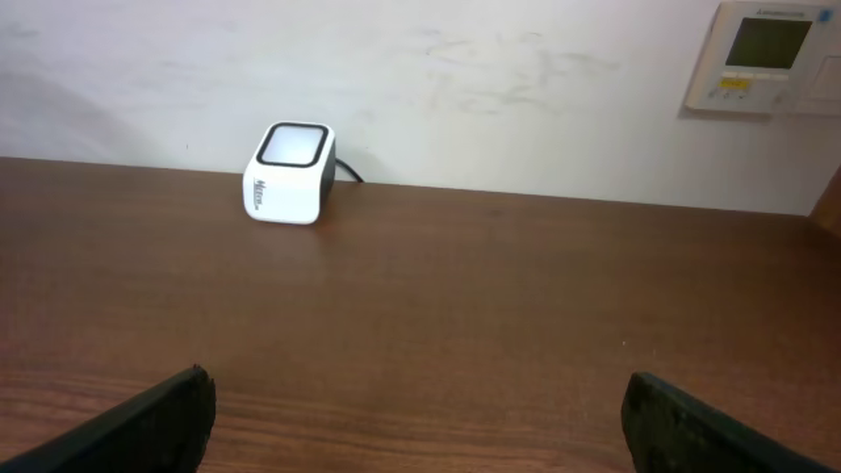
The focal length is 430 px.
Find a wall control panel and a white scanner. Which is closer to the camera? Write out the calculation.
Wall control panel: pixel (765, 55), depth ≈ 54.7 cm
White scanner: pixel (291, 171), depth ≈ 48.7 cm
Comparison: 48.7 < 54.7
Closer: white scanner
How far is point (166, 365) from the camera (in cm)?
30.9
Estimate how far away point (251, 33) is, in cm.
54.9
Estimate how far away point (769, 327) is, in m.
0.394
